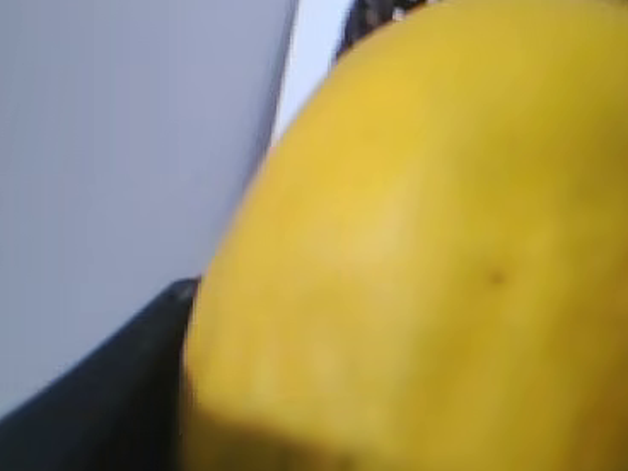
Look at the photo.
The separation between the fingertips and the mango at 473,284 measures 4.6 cm.
